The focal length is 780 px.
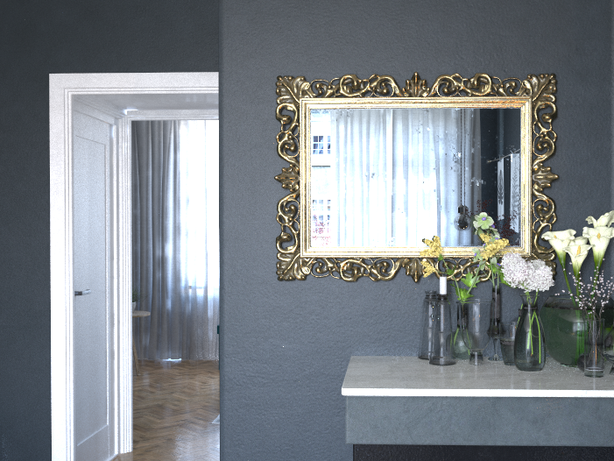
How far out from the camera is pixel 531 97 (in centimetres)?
283

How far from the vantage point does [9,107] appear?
426 centimetres

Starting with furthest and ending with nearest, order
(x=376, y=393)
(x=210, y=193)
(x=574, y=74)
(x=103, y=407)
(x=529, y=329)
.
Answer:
(x=210, y=193) → (x=103, y=407) → (x=574, y=74) → (x=529, y=329) → (x=376, y=393)

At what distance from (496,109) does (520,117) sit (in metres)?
0.10

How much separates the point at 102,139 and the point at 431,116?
8.69 ft

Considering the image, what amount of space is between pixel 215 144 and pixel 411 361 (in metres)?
6.27

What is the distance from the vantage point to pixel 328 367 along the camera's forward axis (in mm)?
2947

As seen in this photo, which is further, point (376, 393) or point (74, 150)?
point (74, 150)

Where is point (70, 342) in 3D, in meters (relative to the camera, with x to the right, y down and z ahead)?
(-1.26, 0.60, 4.22)

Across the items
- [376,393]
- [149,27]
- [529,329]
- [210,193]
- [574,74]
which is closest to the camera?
[376,393]

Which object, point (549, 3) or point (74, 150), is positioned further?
point (74, 150)

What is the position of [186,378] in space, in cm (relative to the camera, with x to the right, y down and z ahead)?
(-119, 145, 772)

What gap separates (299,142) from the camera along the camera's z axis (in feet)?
9.61

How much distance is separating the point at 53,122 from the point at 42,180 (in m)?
0.32

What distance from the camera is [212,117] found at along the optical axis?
510 cm

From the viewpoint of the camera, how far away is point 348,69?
9.65 ft

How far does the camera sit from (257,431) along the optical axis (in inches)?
117

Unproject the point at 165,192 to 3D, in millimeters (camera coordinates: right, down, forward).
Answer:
(-1581, -428, 8873)

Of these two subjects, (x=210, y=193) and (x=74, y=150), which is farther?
(x=210, y=193)

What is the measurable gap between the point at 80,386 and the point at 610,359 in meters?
3.12

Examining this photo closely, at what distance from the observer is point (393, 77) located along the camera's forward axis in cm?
292

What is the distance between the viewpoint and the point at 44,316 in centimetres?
424

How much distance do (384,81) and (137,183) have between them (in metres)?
6.38
